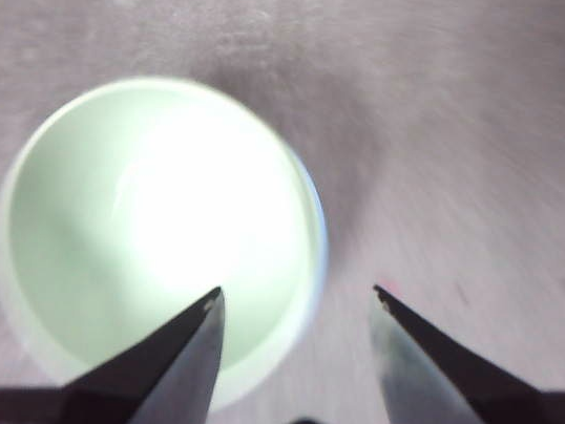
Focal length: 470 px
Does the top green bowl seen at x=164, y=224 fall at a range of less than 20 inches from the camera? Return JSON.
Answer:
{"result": true}
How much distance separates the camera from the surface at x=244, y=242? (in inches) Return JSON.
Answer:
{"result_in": 10.3}
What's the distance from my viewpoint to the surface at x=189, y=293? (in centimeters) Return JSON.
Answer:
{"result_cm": 26.6}
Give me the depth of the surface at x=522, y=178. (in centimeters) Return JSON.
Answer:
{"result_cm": 24.4}
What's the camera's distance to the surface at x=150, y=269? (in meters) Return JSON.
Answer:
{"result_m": 0.263}
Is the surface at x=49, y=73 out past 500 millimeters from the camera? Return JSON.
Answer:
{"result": false}
